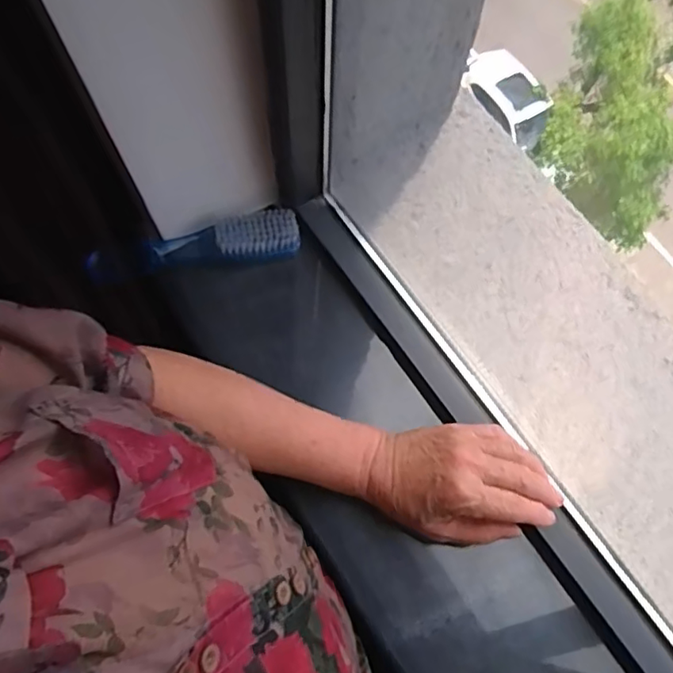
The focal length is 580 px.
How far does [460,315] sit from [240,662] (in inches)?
14.72

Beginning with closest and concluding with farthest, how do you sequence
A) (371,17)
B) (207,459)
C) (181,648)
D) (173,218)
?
(181,648)
(207,459)
(371,17)
(173,218)

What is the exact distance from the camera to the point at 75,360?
34.0 cm

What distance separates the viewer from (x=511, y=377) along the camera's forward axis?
54.8cm

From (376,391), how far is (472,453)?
38.1 cm

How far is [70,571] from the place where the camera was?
9.69 inches

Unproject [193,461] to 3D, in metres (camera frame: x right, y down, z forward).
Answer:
(-0.081, 0.071, 0.330)

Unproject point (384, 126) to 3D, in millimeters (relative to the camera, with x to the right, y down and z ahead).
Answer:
(49, -215, 598)

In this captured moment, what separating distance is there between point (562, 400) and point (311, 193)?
0.308 meters

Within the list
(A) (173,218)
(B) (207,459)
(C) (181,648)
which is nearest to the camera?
(C) (181,648)

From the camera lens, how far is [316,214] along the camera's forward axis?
0.541 metres

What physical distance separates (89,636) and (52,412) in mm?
107

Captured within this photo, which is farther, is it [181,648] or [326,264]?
[326,264]

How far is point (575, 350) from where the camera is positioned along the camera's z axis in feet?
1.836

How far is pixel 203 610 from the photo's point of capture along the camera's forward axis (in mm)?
276

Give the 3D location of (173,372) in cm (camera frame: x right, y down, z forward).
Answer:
(-11.4, 2.6, 40.9)

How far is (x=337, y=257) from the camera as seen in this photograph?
53.4 centimetres

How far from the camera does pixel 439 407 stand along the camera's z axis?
19.30 inches

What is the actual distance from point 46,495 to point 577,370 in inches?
18.28

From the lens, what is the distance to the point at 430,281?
1.911 feet

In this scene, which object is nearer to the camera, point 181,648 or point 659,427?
point 181,648

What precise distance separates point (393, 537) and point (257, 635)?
7.44 inches

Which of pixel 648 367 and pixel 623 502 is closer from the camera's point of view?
pixel 623 502
